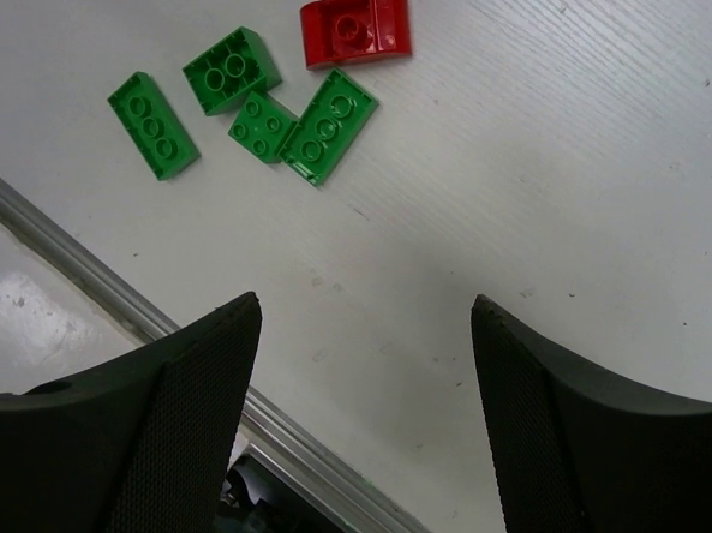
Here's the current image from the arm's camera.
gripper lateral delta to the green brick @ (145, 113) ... Left 15.3 cm.
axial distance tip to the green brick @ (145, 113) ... 18.3 cm.
